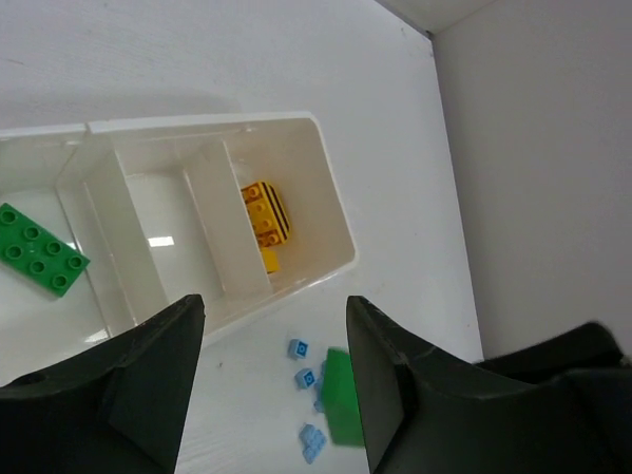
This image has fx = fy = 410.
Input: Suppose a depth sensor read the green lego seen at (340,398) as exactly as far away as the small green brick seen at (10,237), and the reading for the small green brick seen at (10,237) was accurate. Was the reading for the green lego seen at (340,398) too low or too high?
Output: too low
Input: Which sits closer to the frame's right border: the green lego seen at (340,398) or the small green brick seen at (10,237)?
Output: the green lego
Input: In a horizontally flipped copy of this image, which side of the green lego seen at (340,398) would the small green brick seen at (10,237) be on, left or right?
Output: right
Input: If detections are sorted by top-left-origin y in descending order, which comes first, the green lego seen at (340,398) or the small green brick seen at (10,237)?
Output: the green lego
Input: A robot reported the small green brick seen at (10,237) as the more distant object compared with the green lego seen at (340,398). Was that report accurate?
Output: no
